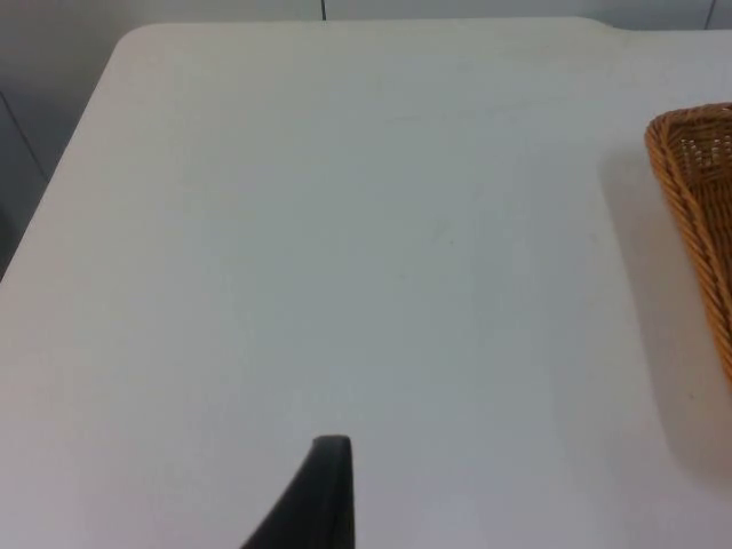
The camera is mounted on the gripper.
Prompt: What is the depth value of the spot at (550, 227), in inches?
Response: 21.8 inches.

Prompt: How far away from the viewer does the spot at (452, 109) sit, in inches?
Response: 26.0 inches.

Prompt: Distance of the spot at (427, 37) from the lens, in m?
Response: 0.747 meters.

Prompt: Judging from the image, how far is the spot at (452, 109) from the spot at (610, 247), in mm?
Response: 212 millimeters.

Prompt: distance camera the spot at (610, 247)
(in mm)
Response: 538 millimeters.

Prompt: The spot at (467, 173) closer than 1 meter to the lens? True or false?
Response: True.

